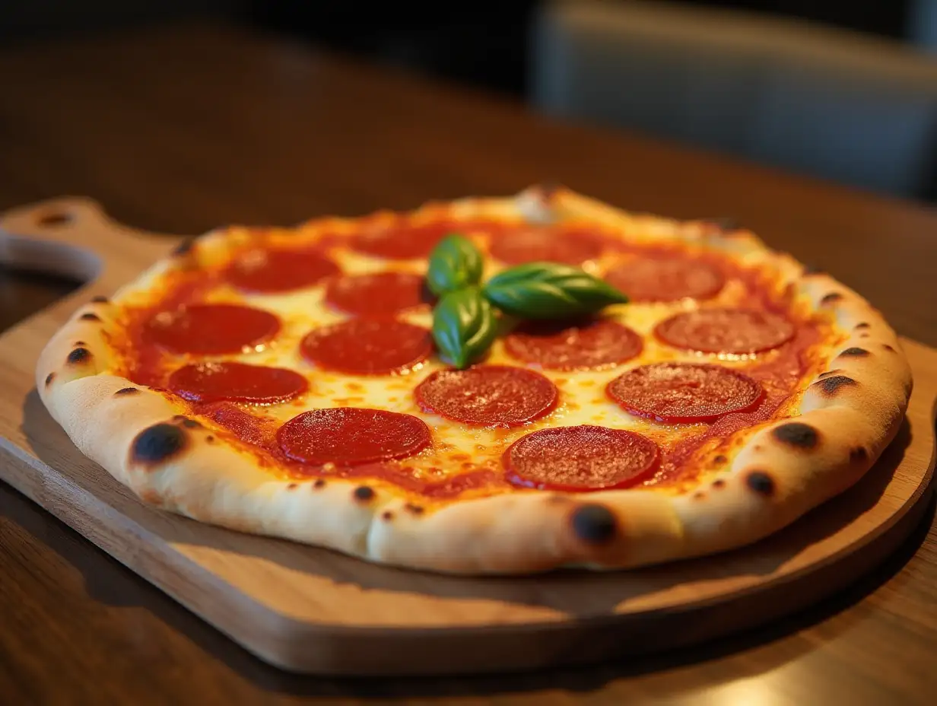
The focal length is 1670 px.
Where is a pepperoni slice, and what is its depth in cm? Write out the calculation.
Position in the image: (351, 437)
Endpoints: (277, 439), (428, 433)
Span in pixels = sqrt((428 - 277)^2 + (439 - 433)^2) = 151 px
Real span: about 4.7 cm
Distance = focal length * real span / span in pixels = 1670 * 4.7 / 151 = 52.0 cm
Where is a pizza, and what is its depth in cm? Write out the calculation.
Position in the image: (481, 383)
Endpoints: (36, 370), (908, 390)
Span in pixels = sqrt((908 - 36)^2 + (390 - 370)^2) = 872 px
Real span: about 28.3 cm
Distance = focal length * real span / span in pixels = 1670 * 28.3 / 872 = 54.2 cm
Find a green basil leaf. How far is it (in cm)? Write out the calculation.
Position in the image: (550, 290)
Endpoints: (484, 289), (627, 298)
Span in pixels = sqrt((627 - 484)^2 + (298 - 289)^2) = 143 px
Real span: about 5.0 cm
Distance = focal length * real span / span in pixels = 1670 * 5.0 / 143 = 58.4 cm
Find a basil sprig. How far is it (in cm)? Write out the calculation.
Position in the image: (501, 293)
Endpoints: (436, 303), (621, 293)
Span in pixels = sqrt((621 - 436)^2 + (303 - 293)^2) = 185 px
Real span: about 6.6 cm
Distance = focal length * real span / span in pixels = 1670 * 6.6 / 185 = 59.6 cm
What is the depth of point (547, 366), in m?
0.563
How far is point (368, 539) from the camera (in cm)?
46.5
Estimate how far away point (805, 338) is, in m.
0.576
